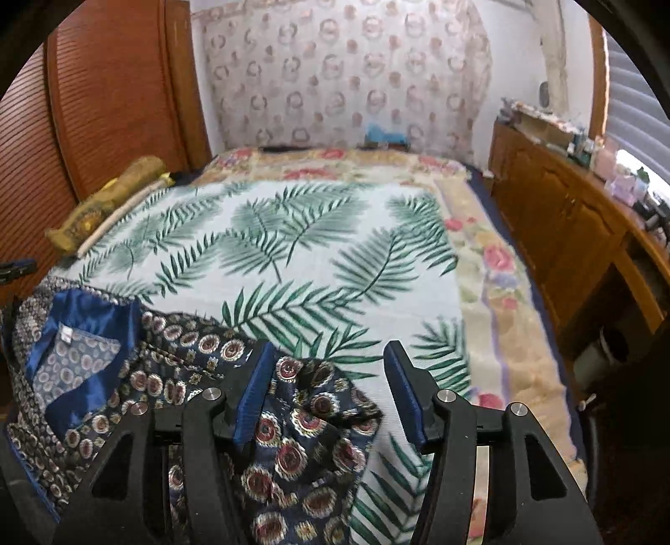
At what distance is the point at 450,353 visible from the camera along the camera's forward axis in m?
0.161

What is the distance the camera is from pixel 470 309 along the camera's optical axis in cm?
50.0

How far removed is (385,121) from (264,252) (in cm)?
190.6

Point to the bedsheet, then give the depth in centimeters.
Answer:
(293,235), 27.8 centimeters

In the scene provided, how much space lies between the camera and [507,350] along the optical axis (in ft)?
1.364

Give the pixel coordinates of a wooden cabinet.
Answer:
(565, 218)

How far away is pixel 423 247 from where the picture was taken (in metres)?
0.248

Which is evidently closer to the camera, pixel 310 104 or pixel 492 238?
pixel 492 238

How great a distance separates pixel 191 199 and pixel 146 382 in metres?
0.340

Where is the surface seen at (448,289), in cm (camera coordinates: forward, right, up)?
(20.5, 10.3, -1.0)

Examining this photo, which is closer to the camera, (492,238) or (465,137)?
(492,238)

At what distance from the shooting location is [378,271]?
22.8 cm

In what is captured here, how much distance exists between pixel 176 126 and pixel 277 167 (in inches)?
25.43

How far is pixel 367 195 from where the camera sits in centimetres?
33.7

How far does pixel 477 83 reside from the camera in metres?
1.252

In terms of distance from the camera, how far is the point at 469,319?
482mm

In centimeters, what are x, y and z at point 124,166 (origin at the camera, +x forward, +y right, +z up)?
(79.9, -90.5, 49.4)

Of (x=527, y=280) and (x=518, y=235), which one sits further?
(x=518, y=235)

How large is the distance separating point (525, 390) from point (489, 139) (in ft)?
6.578
